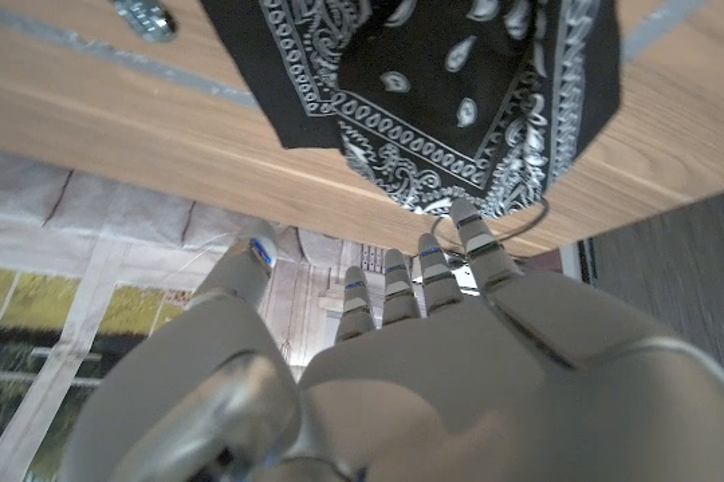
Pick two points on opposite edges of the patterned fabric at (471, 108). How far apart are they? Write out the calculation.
Real span ≈ 28.4 cm
Endpoints: (262, 108), (616, 108)
Span in the image = 616 − 262 = 354 px
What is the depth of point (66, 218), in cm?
44.4
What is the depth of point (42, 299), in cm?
41.1
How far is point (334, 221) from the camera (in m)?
0.495
